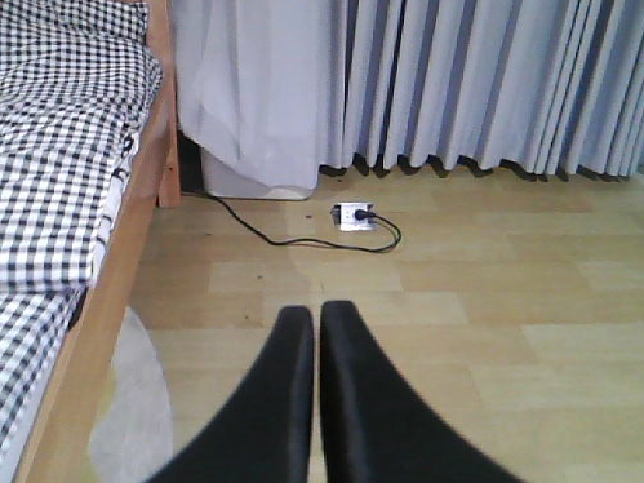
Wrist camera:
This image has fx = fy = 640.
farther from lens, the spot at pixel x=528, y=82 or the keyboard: can't see any keyboard
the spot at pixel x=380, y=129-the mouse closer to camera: no mouse in this image
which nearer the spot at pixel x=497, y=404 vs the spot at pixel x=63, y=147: the spot at pixel x=63, y=147
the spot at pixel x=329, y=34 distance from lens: 1.75 m
